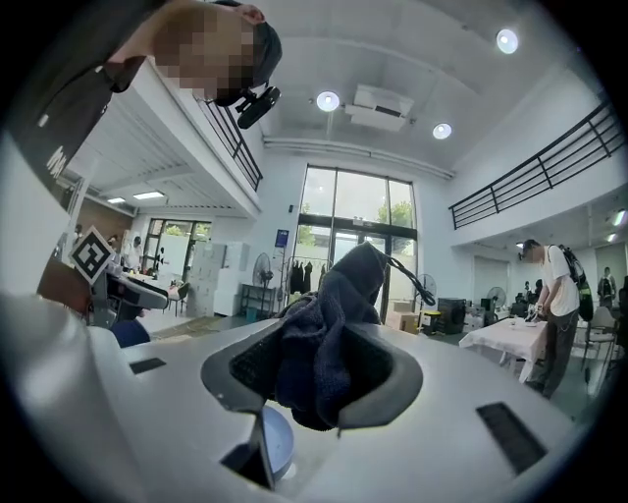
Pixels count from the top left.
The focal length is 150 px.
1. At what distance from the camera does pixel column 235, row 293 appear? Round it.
roughly 291 cm
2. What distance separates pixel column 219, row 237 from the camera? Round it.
roughly 358 cm
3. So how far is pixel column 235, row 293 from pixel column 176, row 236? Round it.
roughly 324 cm
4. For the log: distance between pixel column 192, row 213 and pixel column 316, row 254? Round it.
roughly 392 cm
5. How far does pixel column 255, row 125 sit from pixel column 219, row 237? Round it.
roughly 315 cm
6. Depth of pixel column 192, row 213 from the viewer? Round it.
roughly 367 cm
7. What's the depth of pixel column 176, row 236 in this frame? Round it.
roughly 378 cm
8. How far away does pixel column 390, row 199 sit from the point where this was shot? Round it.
roughly 416 cm
